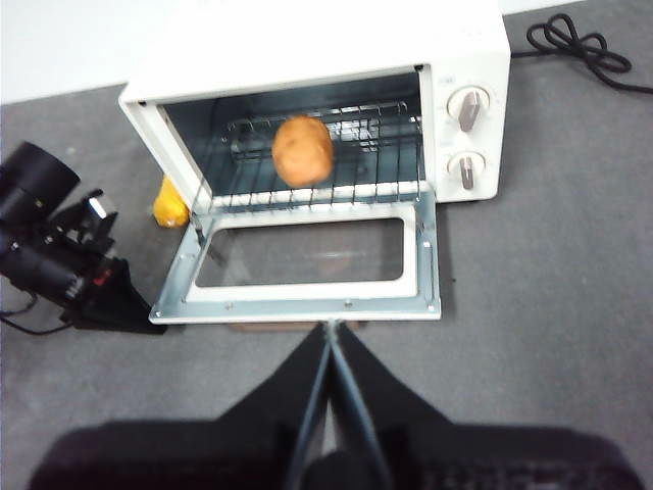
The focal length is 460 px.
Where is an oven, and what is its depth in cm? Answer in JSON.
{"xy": [411, 158], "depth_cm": 55.4}
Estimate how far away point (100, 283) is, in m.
0.436
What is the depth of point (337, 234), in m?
0.548
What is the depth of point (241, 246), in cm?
56.2
